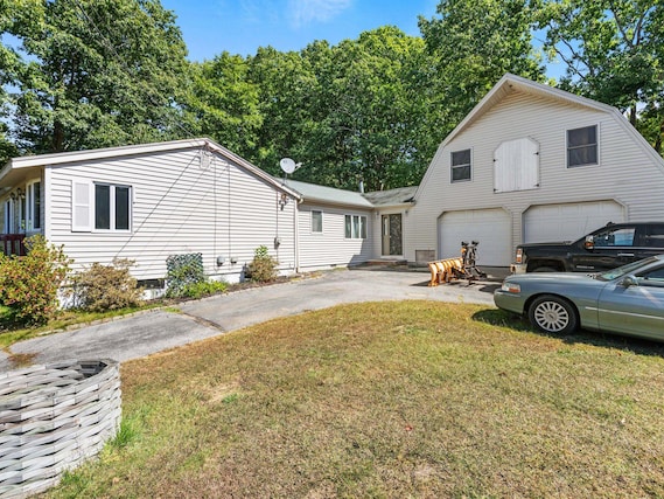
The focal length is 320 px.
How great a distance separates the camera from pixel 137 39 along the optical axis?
19.6 metres

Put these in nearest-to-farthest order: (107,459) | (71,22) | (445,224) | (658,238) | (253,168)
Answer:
(107,459)
(658,238)
(253,168)
(445,224)
(71,22)

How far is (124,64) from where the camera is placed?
62.3 ft

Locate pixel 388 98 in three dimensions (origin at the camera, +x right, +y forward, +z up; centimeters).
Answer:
(411, 2312, 1099)

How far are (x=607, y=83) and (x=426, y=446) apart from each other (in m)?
19.5

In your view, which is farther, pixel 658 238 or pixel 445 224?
pixel 445 224

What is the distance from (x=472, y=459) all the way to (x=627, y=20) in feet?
77.3

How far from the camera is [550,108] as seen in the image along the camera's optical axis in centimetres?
1125

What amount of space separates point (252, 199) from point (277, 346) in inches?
308

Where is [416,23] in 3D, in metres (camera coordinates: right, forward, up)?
(5.28, 19.84, 14.12)

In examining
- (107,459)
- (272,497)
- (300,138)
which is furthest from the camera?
(300,138)

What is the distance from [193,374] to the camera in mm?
3974

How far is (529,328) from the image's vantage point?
207 inches

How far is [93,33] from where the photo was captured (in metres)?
17.6

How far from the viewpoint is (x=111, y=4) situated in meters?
18.0

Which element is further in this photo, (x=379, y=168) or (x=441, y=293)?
(x=379, y=168)

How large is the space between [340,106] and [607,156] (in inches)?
692

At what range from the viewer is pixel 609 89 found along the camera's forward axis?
14.4 meters

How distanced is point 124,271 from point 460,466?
8253mm

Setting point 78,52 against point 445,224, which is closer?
point 445,224

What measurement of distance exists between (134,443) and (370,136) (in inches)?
912

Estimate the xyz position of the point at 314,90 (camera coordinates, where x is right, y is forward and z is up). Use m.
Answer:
(-1.31, 24.09, 12.06)

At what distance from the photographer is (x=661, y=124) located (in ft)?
53.9
